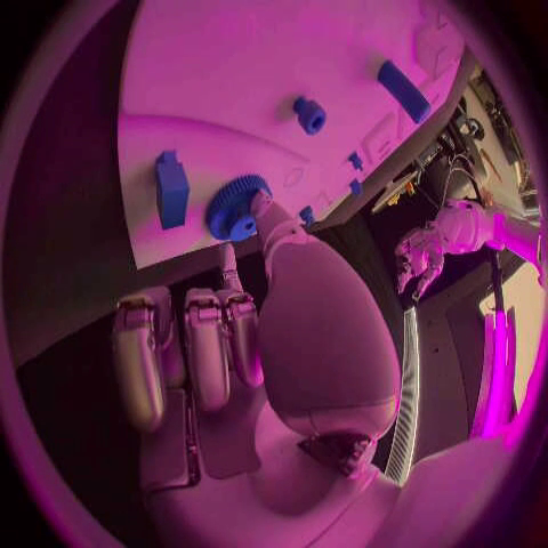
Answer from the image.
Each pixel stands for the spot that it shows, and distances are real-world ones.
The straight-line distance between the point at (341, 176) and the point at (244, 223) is 18.4cm.
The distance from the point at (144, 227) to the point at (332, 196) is 30.0cm.
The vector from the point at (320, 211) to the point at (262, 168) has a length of 23.1cm.
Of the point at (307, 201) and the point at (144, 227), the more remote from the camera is the point at (307, 201).
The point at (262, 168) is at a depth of 11.5cm.
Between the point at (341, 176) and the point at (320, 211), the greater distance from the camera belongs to the point at (320, 211).
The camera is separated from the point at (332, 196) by 27.5cm.
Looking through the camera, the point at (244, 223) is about 12.8cm away.
